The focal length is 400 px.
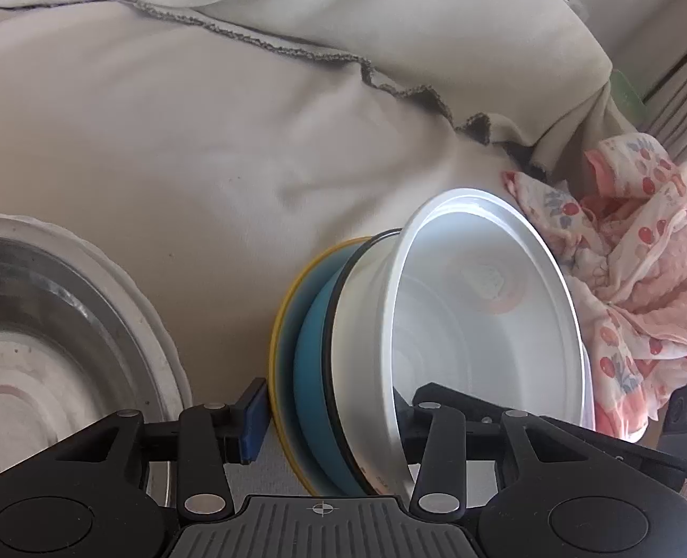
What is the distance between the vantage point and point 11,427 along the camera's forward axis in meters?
0.125

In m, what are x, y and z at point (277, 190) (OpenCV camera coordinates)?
(-0.047, -0.064, 0.276)

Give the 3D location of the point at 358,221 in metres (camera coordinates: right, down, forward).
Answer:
(0.011, -0.043, 0.295)

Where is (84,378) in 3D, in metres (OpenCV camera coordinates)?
(-0.118, 0.045, 0.150)

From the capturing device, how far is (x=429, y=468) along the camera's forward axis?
70 millimetres

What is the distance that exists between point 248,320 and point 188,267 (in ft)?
0.153

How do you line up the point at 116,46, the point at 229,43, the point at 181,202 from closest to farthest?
the point at 181,202 < the point at 116,46 < the point at 229,43

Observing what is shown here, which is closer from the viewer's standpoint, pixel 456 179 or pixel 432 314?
pixel 432 314

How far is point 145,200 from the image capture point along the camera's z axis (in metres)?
0.219

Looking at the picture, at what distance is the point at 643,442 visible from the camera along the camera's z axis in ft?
1.374

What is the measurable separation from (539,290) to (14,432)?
254 millimetres

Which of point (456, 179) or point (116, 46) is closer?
point (116, 46)

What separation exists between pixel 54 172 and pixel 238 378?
0.566 ft

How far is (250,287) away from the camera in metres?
0.231

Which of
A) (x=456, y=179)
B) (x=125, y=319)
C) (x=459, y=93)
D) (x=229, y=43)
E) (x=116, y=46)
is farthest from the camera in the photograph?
(x=459, y=93)

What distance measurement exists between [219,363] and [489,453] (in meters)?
0.155

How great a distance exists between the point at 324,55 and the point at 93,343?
0.401 metres

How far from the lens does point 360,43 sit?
0.436 m

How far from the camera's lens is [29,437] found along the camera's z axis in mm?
128

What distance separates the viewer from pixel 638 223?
0.412 metres

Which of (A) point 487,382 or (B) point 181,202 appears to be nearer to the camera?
(A) point 487,382

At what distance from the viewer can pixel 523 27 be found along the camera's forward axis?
45.1cm

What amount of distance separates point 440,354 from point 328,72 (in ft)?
1.148
